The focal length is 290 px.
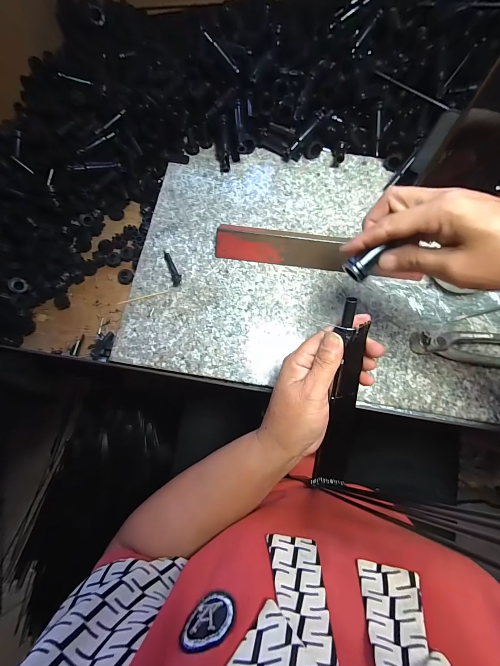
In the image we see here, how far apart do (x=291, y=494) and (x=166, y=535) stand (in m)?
0.145

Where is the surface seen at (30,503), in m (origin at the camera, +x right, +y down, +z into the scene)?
(-0.784, 0.608, 1.034)

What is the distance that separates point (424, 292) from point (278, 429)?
264 mm

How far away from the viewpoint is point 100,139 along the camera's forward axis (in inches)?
15.37

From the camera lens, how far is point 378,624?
188 mm

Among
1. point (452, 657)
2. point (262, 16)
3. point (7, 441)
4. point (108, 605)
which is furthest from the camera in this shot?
point (7, 441)

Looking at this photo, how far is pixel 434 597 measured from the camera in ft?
0.654

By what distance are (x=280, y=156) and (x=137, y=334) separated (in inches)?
12.79

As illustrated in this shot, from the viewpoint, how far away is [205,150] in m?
0.414

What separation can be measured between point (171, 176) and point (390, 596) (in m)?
0.496

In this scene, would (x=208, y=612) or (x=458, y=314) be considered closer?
(x=208, y=612)

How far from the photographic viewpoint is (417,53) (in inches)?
14.37

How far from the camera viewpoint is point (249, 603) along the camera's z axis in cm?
19.3

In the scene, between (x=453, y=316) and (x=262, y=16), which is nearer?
(x=453, y=316)

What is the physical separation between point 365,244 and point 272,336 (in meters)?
0.148

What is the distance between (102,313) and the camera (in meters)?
0.365

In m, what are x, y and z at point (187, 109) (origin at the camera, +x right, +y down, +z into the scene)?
(-0.087, -0.309, 0.382)

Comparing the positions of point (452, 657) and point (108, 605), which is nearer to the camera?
point (452, 657)

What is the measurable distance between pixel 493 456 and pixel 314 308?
0.744 meters

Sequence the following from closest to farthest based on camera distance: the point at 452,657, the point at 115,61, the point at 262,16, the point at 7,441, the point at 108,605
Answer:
the point at 452,657, the point at 108,605, the point at 262,16, the point at 115,61, the point at 7,441

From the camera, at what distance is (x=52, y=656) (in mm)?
173

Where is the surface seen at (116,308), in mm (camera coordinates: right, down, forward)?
(-175, -34, 371)

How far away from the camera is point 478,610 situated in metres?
0.190
